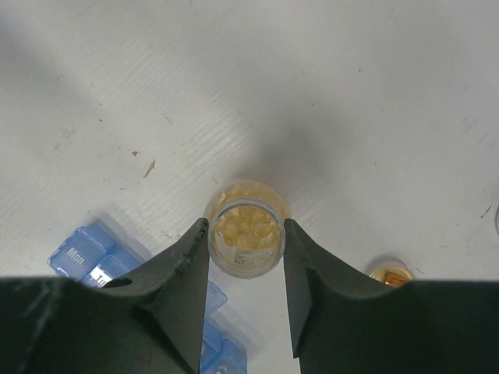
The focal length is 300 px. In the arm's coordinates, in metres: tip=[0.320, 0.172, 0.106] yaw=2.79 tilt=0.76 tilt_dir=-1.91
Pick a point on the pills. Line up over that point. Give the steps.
Pills: pixel (246, 227)
Spot straight below the gripper: (247, 225)
Offset right in the picture ≈ 0.000 m
Offset up in the picture ≈ 0.001 m
Picture right, in the arm's axes = (cos(yaw), sin(yaw)) = (cos(2.79), sin(2.79)) = (-0.939, 0.344)
Picture up, in the arm's axes = (-sin(yaw), cos(yaw)) = (-0.344, -0.939)
Move = offset right * picture right + offset up * picture up = 0.000 * (-0.939, 0.344) + 0.001 * (-0.344, -0.939) = (0.000, -0.001) m
Target = tip + move = (0.320, 0.172) + (0.000, -0.001) = (0.320, 0.171) m
Distance to move = sqrt(0.000^2 + (-0.001)^2) = 0.001 m
Lined up already (within 0.02 m)? 0.001 < 0.02, so yes
